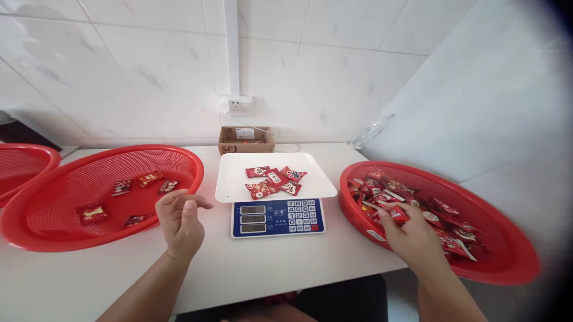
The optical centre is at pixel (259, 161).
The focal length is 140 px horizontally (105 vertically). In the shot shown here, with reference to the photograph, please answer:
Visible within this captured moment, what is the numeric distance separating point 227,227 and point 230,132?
0.463m

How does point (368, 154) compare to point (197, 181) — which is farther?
point (368, 154)

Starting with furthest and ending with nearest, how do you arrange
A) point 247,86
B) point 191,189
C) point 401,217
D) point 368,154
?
point 368,154 > point 247,86 > point 191,189 > point 401,217

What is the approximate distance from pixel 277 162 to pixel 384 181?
0.343 metres

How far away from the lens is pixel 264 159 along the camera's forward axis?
17.49 inches

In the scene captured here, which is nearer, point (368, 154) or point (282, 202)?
point (282, 202)

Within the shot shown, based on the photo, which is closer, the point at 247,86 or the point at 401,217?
the point at 401,217

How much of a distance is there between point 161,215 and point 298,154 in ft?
1.332

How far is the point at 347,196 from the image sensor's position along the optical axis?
33.2 cm

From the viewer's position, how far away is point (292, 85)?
48.9 cm

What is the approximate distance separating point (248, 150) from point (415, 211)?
0.439m

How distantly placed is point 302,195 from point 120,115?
0.677 meters

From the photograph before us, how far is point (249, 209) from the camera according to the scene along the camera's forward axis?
1.121ft

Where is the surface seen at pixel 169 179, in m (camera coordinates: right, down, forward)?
(-0.289, 0.077, 0.455)

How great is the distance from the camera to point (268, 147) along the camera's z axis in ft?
1.675

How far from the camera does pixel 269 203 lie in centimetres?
34.8

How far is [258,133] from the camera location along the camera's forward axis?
0.625 metres

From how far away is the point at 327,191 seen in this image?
0.351 meters

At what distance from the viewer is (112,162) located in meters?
0.454

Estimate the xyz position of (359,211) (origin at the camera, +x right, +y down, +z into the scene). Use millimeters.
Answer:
(214, 142, 302)

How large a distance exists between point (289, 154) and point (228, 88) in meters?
0.347

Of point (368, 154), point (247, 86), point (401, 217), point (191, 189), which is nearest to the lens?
point (401, 217)

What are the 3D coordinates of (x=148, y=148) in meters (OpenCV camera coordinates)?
(-0.302, -0.048, 0.384)
